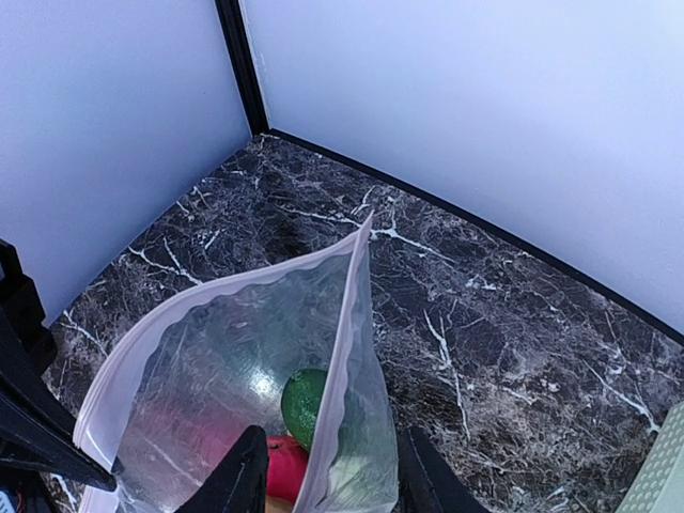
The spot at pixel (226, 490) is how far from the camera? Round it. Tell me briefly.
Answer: Approximately 6 cm.
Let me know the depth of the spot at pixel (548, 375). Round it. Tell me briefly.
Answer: Roughly 38 cm from the viewpoint.
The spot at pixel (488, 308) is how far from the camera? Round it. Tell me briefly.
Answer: It's 44 cm away.
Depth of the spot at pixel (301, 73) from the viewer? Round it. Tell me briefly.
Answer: Approximately 57 cm.
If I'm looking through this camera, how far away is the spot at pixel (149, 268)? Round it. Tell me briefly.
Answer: The camera is 53 cm from the spot at pixel (149, 268).
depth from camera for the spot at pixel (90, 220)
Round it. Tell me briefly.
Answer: Estimated at 53 cm.
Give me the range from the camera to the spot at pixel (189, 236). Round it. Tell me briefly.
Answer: Roughly 56 cm from the viewpoint.
